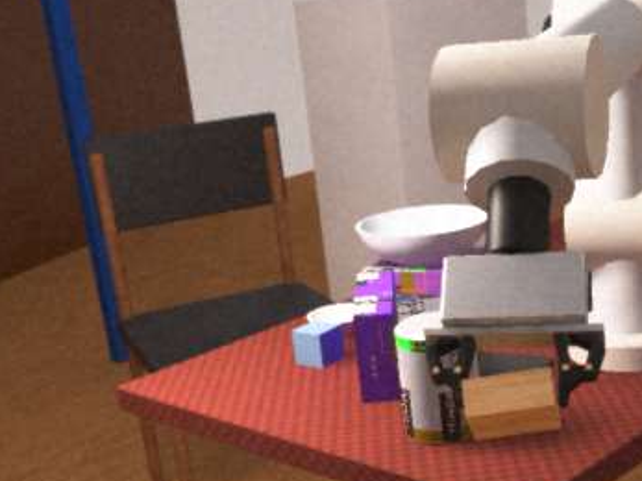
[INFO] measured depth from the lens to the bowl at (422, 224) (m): 1.50
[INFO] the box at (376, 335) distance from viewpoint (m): 1.12
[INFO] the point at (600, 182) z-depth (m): 1.11
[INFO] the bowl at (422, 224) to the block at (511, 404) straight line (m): 0.82
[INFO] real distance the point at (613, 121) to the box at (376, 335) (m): 0.32
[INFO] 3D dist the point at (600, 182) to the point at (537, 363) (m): 0.20
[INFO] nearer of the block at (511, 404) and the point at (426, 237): block at (511, 404)
